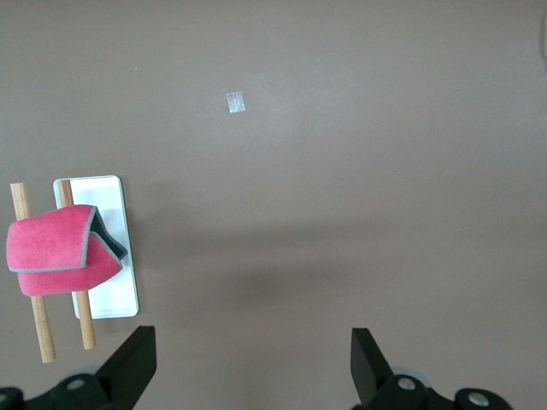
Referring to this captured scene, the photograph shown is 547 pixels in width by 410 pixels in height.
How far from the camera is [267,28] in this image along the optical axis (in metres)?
0.505

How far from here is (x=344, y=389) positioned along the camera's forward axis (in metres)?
0.588

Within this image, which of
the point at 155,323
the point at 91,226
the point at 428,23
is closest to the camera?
the point at 91,226

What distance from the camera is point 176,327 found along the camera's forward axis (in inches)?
22.49

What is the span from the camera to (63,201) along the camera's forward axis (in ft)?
1.437

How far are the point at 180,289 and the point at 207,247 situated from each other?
0.089 m

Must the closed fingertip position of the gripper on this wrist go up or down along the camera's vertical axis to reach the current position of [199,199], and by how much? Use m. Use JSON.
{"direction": "up", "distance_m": 0.077}

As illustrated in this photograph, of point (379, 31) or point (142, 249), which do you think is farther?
point (142, 249)

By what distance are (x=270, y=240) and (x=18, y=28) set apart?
1.666ft

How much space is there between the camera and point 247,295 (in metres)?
0.563

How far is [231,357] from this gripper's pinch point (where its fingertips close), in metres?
0.465

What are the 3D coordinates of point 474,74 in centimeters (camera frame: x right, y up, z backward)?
(31.1, 21.0, -51.4)

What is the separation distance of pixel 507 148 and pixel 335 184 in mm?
283

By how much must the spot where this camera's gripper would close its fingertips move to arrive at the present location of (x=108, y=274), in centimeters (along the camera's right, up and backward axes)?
(-23.2, -3.3, -31.3)

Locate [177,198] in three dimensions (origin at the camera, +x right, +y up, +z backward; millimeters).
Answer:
(-161, 16, -540)

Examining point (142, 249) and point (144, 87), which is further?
point (142, 249)

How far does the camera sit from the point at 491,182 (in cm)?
53.8

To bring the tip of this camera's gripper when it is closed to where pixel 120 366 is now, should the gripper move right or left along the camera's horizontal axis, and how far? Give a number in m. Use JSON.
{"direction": "left", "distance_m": 0.044}

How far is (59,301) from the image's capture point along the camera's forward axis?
56.5 centimetres

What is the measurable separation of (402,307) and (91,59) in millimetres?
647

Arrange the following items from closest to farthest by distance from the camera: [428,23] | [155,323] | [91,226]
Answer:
[91,226]
[428,23]
[155,323]

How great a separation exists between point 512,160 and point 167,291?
0.609 meters

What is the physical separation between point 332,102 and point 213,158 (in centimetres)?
20.9

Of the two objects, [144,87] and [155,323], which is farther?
[155,323]

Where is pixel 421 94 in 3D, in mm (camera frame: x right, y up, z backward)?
(229, 180, -518)

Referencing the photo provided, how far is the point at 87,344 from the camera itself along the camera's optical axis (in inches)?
18.26

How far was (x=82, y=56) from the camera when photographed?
51.0 cm
